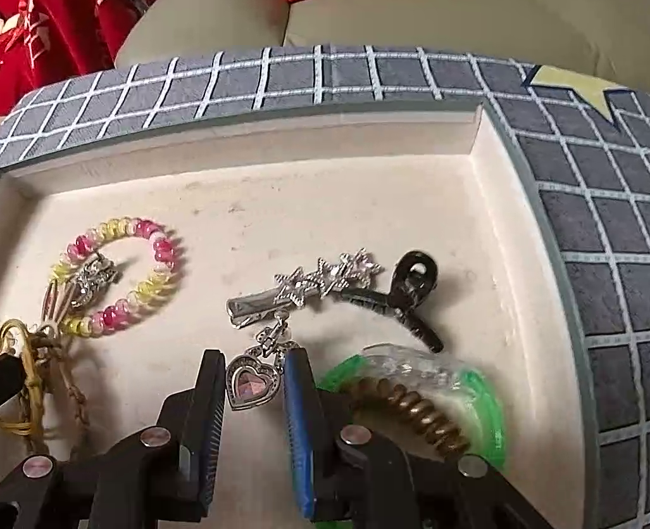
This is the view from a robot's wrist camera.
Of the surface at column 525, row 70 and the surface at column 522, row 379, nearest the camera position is the surface at column 522, row 379.
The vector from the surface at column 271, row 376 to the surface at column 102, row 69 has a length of 0.769 m.
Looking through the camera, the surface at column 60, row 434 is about 0.127 m away.
